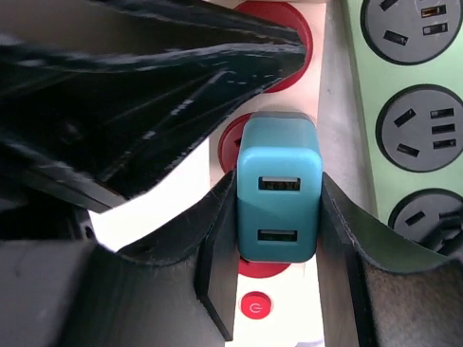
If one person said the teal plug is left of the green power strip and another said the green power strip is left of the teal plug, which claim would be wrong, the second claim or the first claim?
the second claim
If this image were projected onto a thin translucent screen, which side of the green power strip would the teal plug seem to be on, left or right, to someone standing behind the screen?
right
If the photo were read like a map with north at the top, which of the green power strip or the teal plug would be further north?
the green power strip
